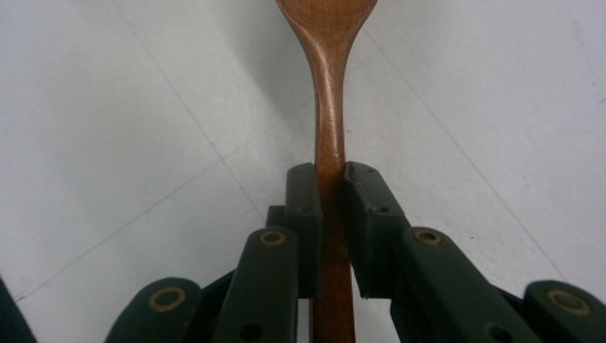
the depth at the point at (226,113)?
14.5 centimetres
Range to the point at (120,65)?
14.8 centimetres
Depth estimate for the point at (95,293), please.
13.5 centimetres
